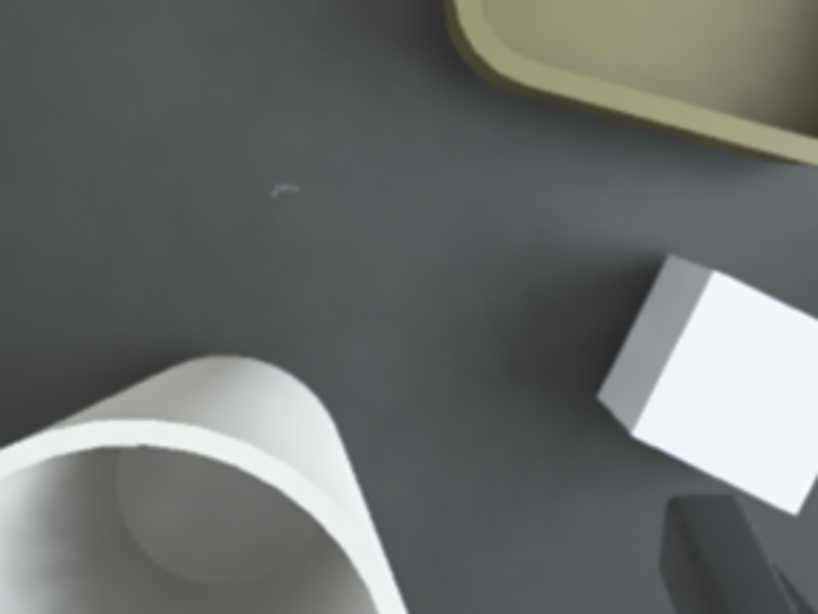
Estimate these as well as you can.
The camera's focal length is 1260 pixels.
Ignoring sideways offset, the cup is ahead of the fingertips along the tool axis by 11.0 cm.
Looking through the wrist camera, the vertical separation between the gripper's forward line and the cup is 9.5 cm down.
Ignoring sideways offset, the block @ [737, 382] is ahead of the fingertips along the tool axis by 9.5 cm.
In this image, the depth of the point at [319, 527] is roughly 26.3 cm.
